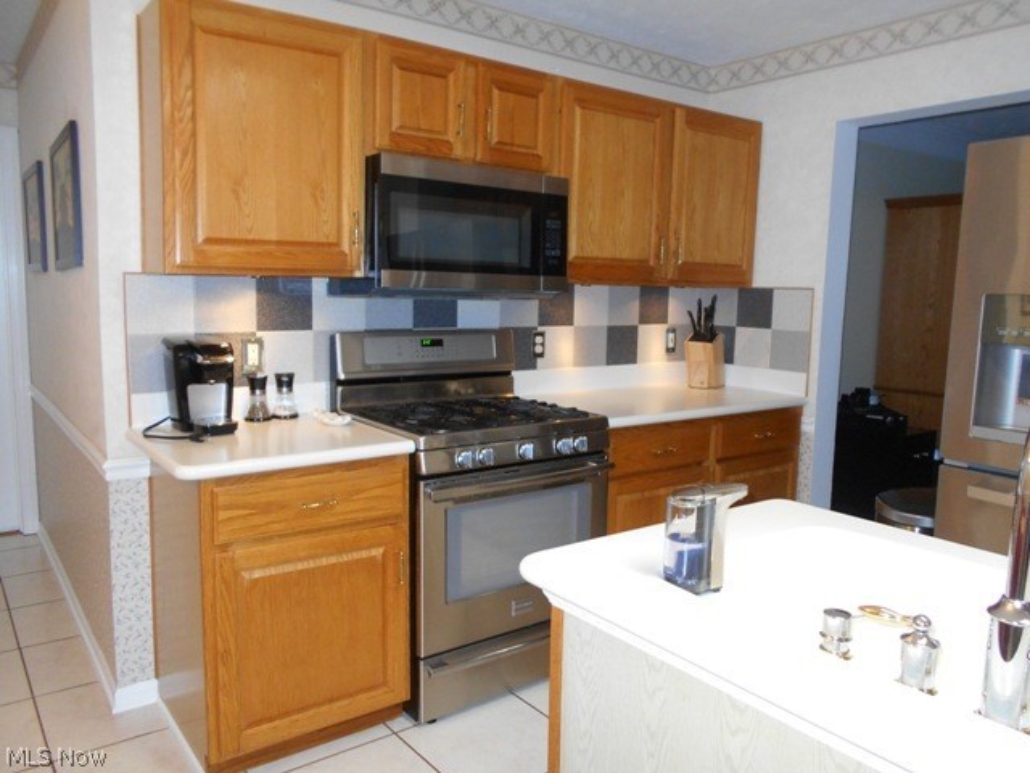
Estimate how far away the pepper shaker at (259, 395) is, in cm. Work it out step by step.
Endpoints: (255, 373), (257, 422)
Real size: about 16.1 cm
Apparent size = sqrt((257 - 255)^2 + (422 - 373)^2) = 49 px
Focal length: about 770 px
Distance = focal length * real size / apparent size = 770 * 16.1 / 49 = 253.0 cm
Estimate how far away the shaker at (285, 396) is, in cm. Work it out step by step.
Endpoints: (282, 372), (285, 419)
Real size: about 16.1 cm
Apparent size = sqrt((285 - 282)^2 + (419 - 372)^2) = 47 px
Distance = focal length * real size / apparent size = 770 * 16.1 / 47 = 263.8 cm
